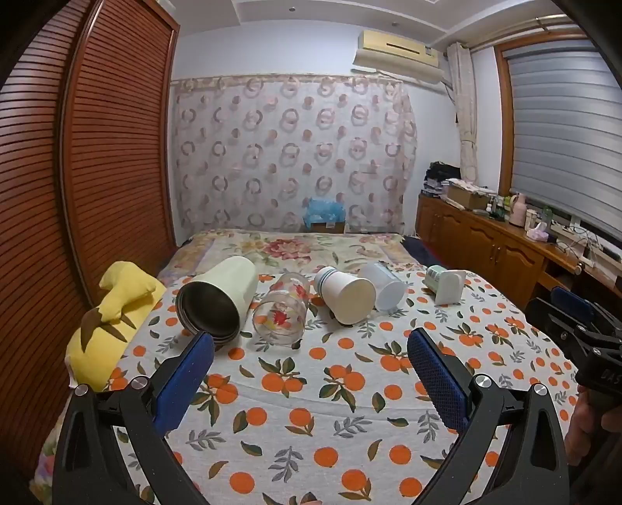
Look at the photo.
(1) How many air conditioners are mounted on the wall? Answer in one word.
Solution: One
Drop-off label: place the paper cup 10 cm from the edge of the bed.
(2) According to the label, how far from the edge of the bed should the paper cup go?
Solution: The paper cup should go 10 cm from the edge of the bed.
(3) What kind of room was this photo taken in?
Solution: It was taken in a bedroom.
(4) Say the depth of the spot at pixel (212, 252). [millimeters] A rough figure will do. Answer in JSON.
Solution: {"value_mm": 1161}
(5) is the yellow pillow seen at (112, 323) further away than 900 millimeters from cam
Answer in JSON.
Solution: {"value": false}
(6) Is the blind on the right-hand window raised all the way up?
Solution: No, the blind is lowered over the window.
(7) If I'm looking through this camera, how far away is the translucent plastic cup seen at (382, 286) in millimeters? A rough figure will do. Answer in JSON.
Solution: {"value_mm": 346}
